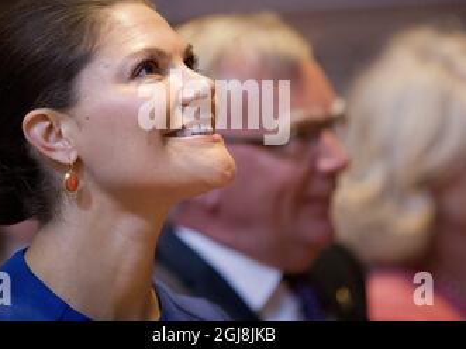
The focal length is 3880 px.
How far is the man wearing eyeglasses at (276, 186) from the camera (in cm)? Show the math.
Edges: (262, 12), (262, 320)
True size ≈ 30.7 cm
Size in the image = 320 - 12 = 308 px
Depth = focal length * true size / size in the image = 3880 * 30.7 / 308 = 386.7 cm
